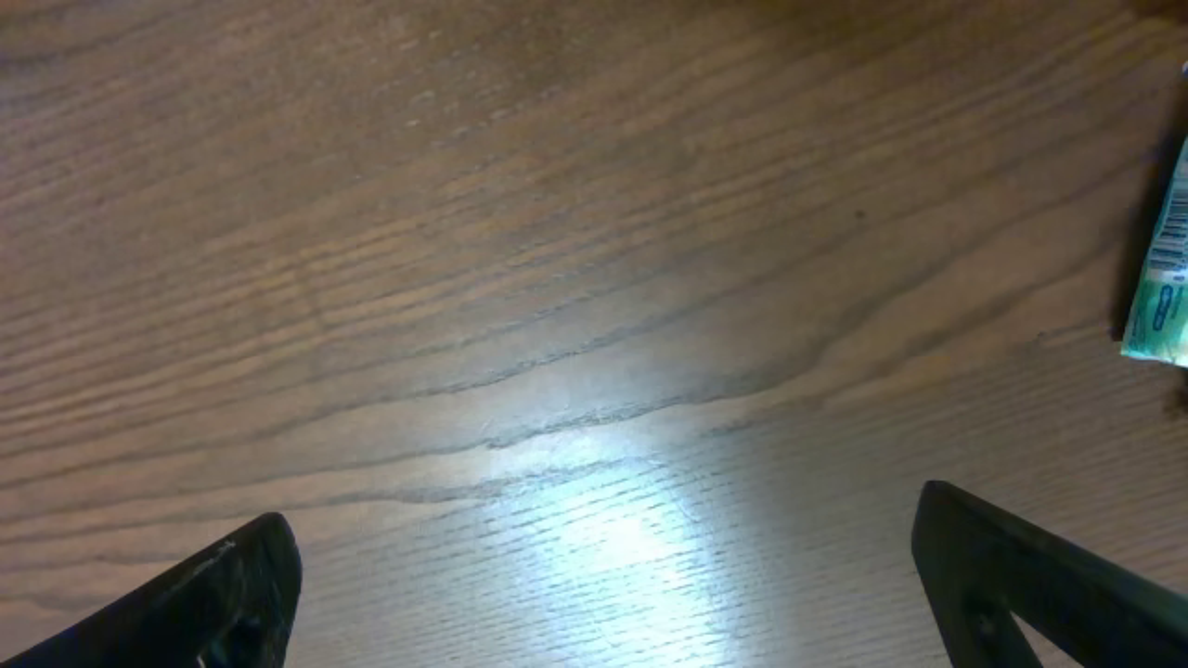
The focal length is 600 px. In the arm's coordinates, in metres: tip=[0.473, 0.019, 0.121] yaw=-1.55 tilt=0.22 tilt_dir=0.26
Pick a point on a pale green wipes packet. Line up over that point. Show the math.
Pale green wipes packet: at (1157, 327)
Where the gripper would land: (608, 350)
Gap right in the image: about 0.181 m
Gap up in the image: about 0.014 m
Image right, in the arm's axes = (cos(yaw), sin(yaw)) = (cos(-1.55), sin(-1.55)) = (0.021, -1.000)
Image up, in the arm's axes = (-sin(yaw), cos(yaw)) = (1.000, 0.021)
Move = gap right * image right + gap up * image up = 0.181 * (0.021, -1.000) + 0.014 * (1.000, 0.021) = (0.018, -0.181) m
Goal = tip + move = (0.473, 0.019) + (0.018, -0.181) = (0.491, -0.162) m
Distance to move = sqrt(0.018^2 + (-0.181)^2) = 0.182 m
Lined up to begin with (within 0.02 m)? 0.182 >= 0.02, so no
